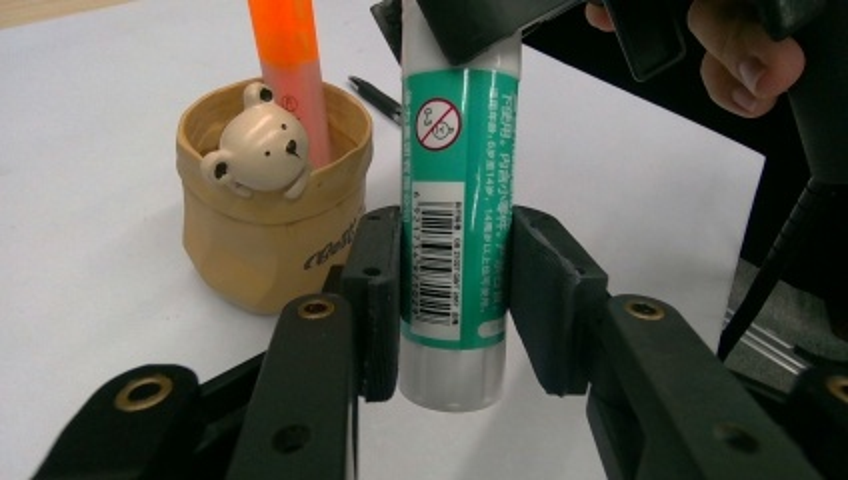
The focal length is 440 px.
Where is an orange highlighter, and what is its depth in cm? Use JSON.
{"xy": [293, 95], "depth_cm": 18.5}
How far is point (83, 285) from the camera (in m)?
0.195
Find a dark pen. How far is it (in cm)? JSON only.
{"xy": [385, 99], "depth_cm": 32.2}
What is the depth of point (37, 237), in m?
0.207
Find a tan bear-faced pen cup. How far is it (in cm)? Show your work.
Position in the image: (267, 241)
Opposite edges: (185, 197), (363, 197)
Apparent size = 363 - 185 = 178 px
Real size ≈ 7.0 cm
Distance from the camera = focal length * real size / apparent size = 440 * 7.0 / 178 = 17.3 cm
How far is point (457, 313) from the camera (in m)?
0.089
